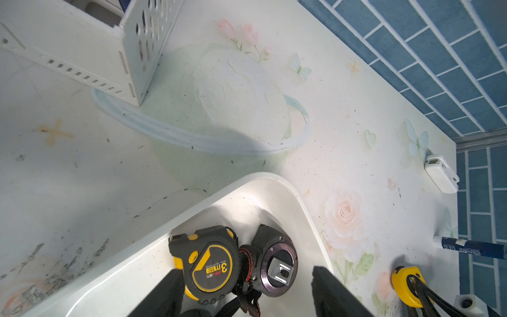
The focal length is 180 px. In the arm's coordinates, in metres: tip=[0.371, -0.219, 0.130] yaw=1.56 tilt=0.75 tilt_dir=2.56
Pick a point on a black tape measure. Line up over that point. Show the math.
Black tape measure: at (205, 252)
Spot straight below the gripper: (208, 238)
Gap right in the image ≈ -0.003 m
Gap up in the image ≈ -0.011 m
Image right, in the arm's axes = (cos(yaw), sin(yaw)) = (cos(1.56), sin(1.56)) = (0.011, 1.000)
Image up, in the arm's axes = (-sin(yaw), cos(yaw)) = (-1.000, 0.011)
Move = gap right × image right + gap up × image up = -0.003 × (0.011, 1.000) + (-0.011) × (-1.000, 0.011) = (0.011, -0.003) m
Target = tip + move = (0.371, -0.219) + (0.011, -0.003) = (0.382, -0.222) m
Distance to move = √(0.011² + (-0.003)²) = 0.011 m
Lined up to begin with (within 0.02 m)? 0.011 < 0.02, so yes
